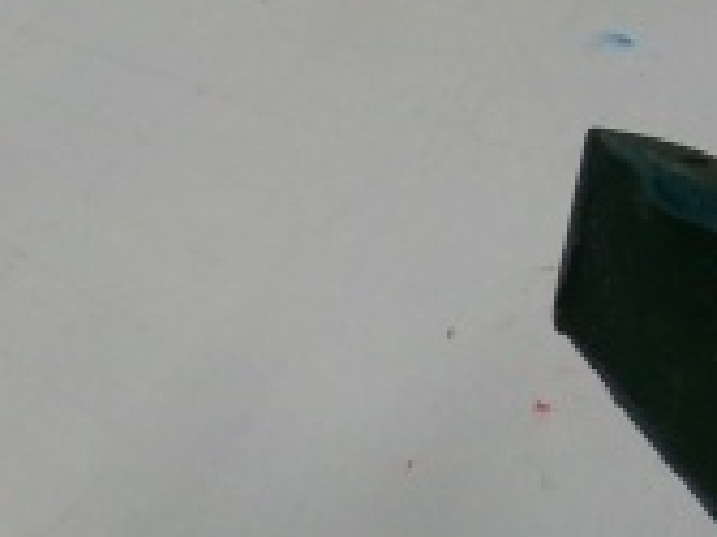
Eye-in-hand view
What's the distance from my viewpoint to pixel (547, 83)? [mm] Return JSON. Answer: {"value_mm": 306}
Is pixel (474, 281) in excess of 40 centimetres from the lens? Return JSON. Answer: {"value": false}
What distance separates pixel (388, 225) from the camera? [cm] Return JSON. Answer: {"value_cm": 27.6}
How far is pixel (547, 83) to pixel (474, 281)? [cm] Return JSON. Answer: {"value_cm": 8.2}
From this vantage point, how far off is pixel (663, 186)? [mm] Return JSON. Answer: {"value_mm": 99}
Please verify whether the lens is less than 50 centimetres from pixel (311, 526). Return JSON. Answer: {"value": true}
